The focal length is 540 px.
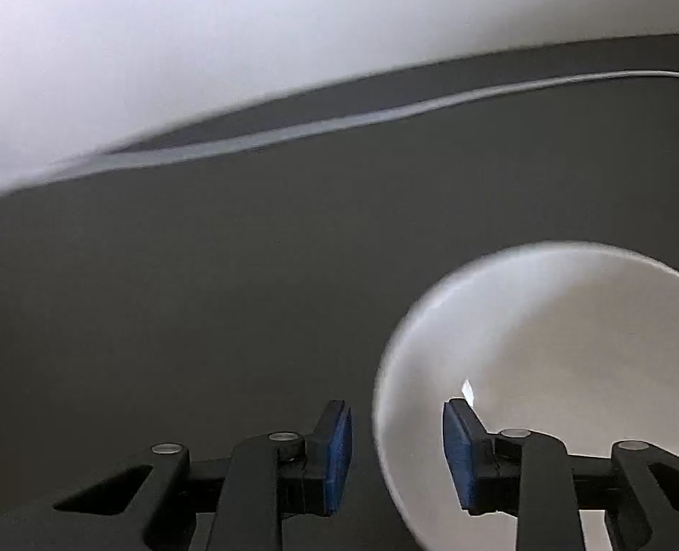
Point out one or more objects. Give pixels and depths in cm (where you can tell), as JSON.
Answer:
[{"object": "white bowl", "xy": [596, 355]}, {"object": "dark table", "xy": [175, 282], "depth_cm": 34.1}]

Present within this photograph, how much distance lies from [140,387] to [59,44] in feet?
1.16

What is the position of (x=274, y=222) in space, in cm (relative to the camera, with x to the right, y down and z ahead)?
(-4.2, -3.4, 36.1)

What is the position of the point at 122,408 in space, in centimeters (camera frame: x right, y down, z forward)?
(-11.7, 7.0, 28.3)

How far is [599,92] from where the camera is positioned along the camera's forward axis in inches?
15.95

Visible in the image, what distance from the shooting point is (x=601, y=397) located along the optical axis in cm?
17.9

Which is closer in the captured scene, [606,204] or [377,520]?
[377,520]

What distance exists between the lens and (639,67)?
16.86 inches

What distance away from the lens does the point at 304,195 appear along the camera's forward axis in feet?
1.23

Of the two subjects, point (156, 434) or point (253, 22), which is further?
point (253, 22)

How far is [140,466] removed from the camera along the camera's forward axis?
9.3cm

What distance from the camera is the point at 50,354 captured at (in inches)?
12.63

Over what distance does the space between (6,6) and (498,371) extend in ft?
1.67

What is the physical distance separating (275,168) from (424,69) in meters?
0.17

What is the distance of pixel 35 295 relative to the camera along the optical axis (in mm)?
364

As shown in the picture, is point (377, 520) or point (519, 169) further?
point (519, 169)

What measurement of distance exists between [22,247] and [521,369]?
397mm

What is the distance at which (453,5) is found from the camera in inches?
18.99
